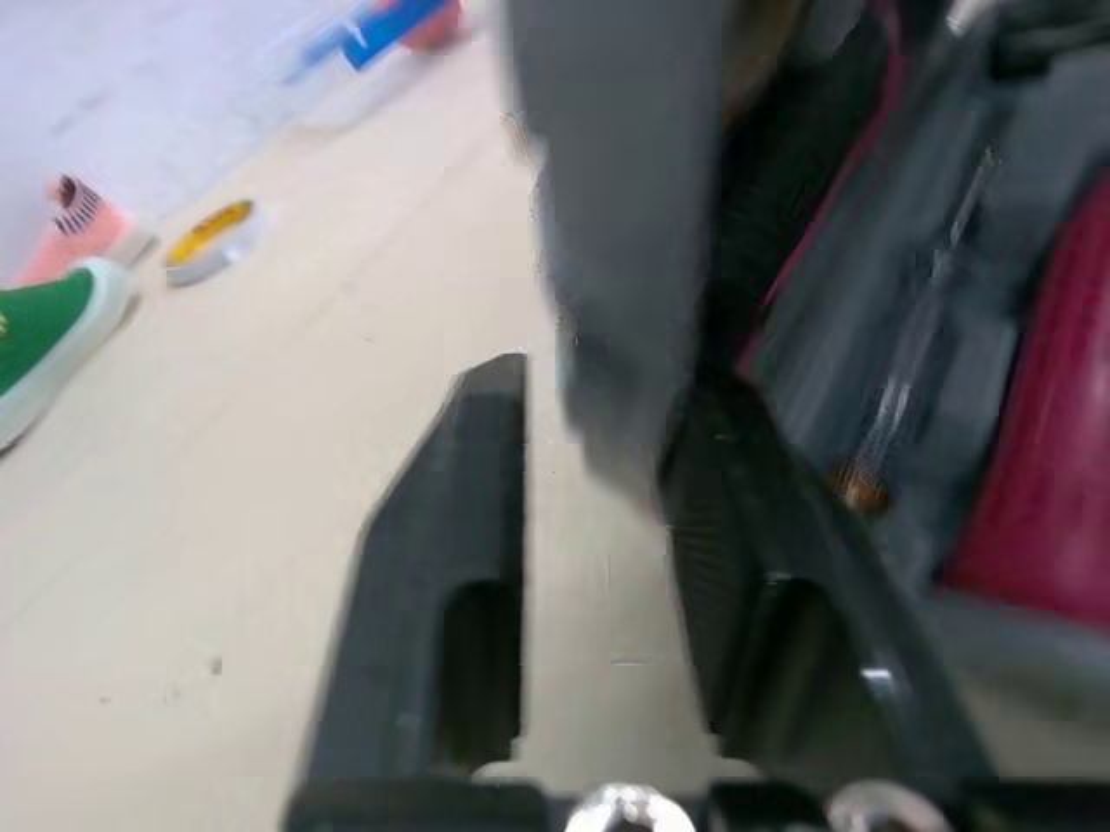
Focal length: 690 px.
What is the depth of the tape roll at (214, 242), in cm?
49.8
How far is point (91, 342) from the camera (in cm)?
44.8
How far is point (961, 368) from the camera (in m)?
0.13
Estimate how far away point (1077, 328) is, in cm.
11.9
